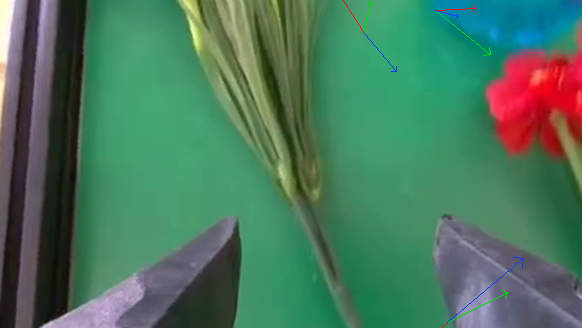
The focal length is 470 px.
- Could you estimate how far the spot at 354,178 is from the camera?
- Roughly 7.0 in.
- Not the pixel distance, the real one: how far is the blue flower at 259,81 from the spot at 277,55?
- 0.5 in
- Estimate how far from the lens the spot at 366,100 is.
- 7.2 in.
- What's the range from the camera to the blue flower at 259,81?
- About 6.6 in.
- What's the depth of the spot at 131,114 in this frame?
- That's 7.5 in.
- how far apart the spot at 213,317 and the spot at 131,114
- Just about 5.0 in.
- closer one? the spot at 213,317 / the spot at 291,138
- The spot at 213,317 is the nearer one.
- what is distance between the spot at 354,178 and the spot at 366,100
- They're about 1.2 in apart.
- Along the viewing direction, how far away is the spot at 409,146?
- About 7.0 in from the camera.
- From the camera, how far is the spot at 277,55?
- Roughly 6.8 in from the viewpoint.
